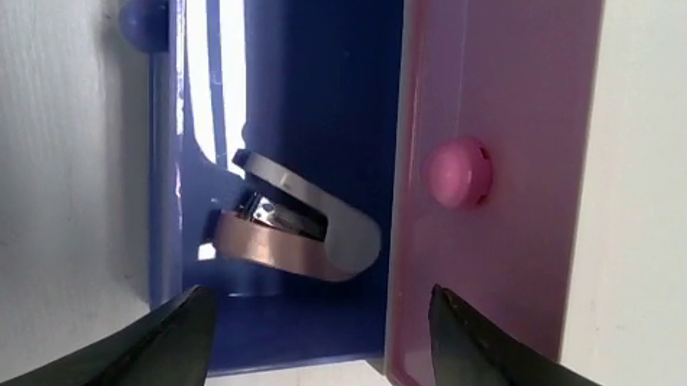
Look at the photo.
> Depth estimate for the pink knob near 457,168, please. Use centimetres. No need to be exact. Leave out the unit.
14
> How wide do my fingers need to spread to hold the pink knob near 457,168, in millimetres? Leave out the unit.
16
